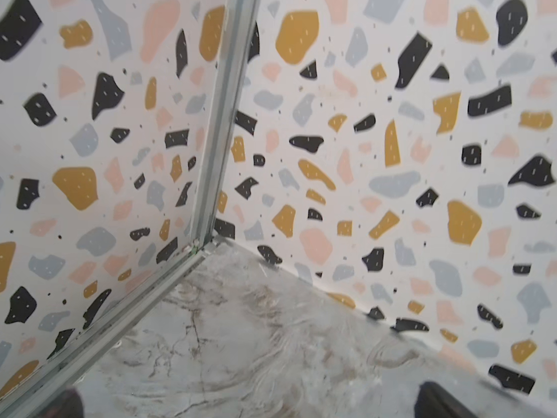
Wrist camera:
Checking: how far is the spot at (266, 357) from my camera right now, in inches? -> 16.7
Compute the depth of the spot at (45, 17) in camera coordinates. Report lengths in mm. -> 241
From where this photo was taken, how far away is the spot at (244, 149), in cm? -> 53.8
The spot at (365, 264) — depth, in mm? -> 543
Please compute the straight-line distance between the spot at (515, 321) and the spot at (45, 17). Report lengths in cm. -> 63.0
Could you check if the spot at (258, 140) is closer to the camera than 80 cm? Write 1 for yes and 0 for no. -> 1
